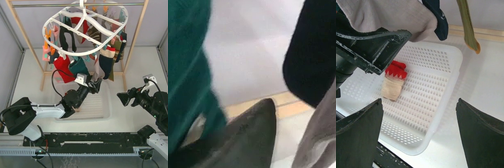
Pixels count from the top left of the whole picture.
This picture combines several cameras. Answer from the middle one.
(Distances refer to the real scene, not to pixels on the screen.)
pixel <228, 51> to pixel <261, 33> dist: 7.0 cm
closer to camera (pixel <233, 73> vs pixel <230, 154>): Pixel <230, 154>
pixel <276, 97> camera range: 46.3 cm
pixel <280, 65> depth from viewpoint: 50.9 cm
camera-to-pixel <261, 33> distance: 56.0 cm
pixel <228, 51> vs pixel <242, 161> nearer camera: Pixel <242, 161>
